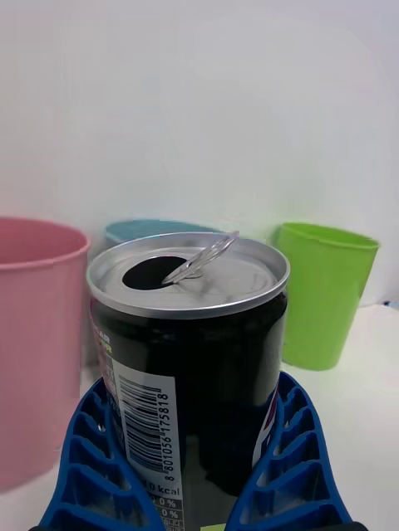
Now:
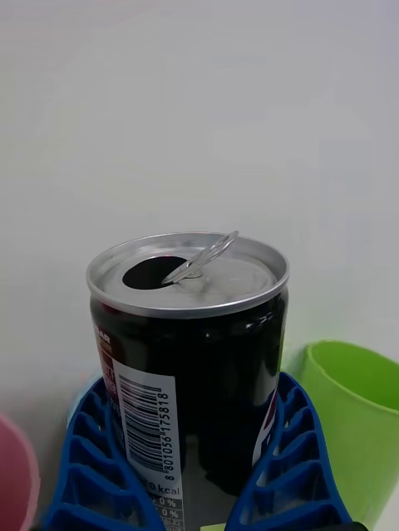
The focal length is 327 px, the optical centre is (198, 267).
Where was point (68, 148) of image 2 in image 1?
[85, 42]
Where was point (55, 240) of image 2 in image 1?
[82, 112]
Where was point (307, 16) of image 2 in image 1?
out of view
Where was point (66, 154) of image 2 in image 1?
[84, 47]
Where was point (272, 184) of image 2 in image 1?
[236, 77]
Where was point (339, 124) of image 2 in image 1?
[286, 27]
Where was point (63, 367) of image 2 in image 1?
[94, 214]
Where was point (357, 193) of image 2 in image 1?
[310, 89]
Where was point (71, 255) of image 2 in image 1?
[93, 125]
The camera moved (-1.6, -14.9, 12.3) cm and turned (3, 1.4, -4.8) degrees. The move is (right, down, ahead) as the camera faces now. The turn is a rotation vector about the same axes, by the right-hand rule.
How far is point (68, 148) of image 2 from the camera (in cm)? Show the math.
Same point in image 1: (85, 42)
Lens distortion: small
Corrected for the turn = (85, 42) rotated by (-3, -1.4, 4.8) degrees = (98, 56)
Disparity in y = 56 - 148 = -92 px
Pixels from centre = 56 - 267 = -211 px
Depth = (focal length * move down - pixels from centre * move ahead) / disparity = (327 * (-14.9) - (-211) * 12.3) / (-92) = (-4872.3 - (-2595.3)) / (-92) = -2277 / (-92) = 24.8 cm
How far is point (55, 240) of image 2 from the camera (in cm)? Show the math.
Same point in image 1: (82, 112)
Lens distortion: small
Corrected for the turn = (82, 112) rotated by (-3, -1.4, 4.8) degrees = (88, 122)
Disparity in y = 122 - 240 = -118 px
Pixels from centre = 122 - 267 = -145 px
Depth = (focal length * move down - pixels from centre * move ahead) / disparity = (327 * (-14.9) - (-145) * 12.3) / (-118) = (-4872.3 - (-1783.5)) / (-118) = -3088.8 / (-118) = 26.2 cm
